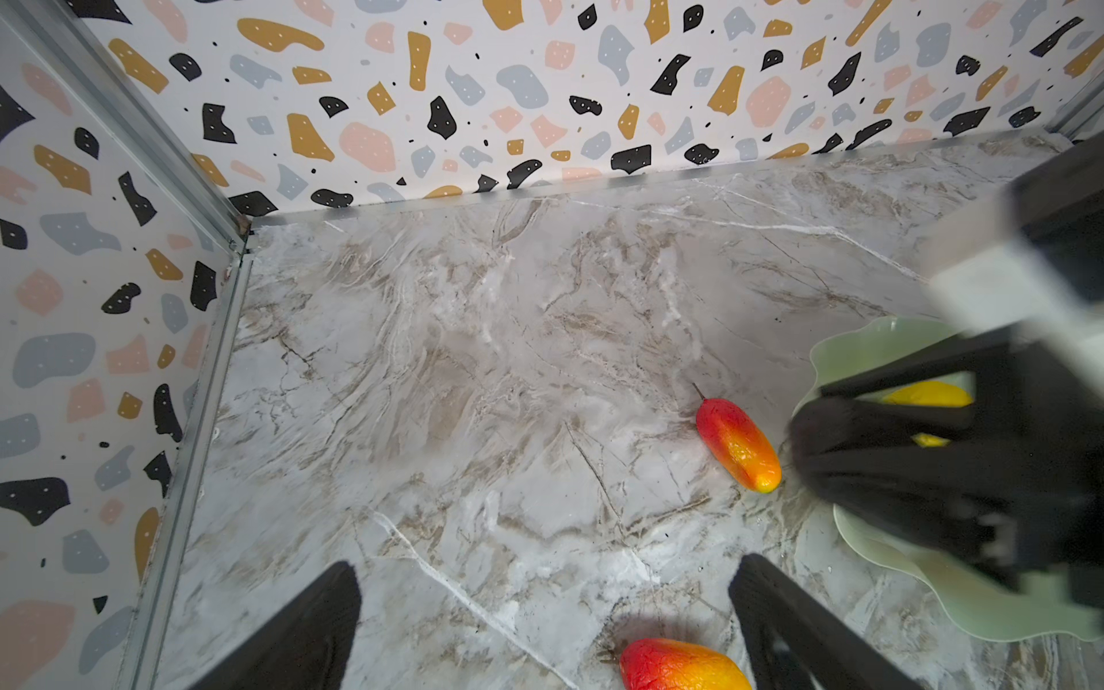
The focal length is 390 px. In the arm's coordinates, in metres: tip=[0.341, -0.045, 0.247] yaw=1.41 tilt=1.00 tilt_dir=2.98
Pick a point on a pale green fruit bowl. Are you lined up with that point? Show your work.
Pale green fruit bowl: at (995, 614)
Spot straight below the gripper: (543, 599)
Offset right in the image ≈ 0.309 m
Offset up in the image ≈ -0.012 m
Image right, in the arm's axes = (cos(yaw), sin(yaw)) = (cos(1.41), sin(1.41)) = (0.160, 0.987)
Image up, in the arm's axes = (-sin(yaw), cos(yaw)) = (-0.987, 0.160)
Move = offset right × image right + offset up × image up = 0.309 × (0.160, 0.987) + (-0.012) × (-0.987, 0.160) = (0.061, 0.303) m
New position = tip + move = (0.341, -0.045) + (0.061, 0.303) = (0.402, 0.258) m
Length of the move = √(0.061² + 0.303²) = 0.309 m
Lined up (within 0.02 m)? 0.309 ≥ 0.02, so no
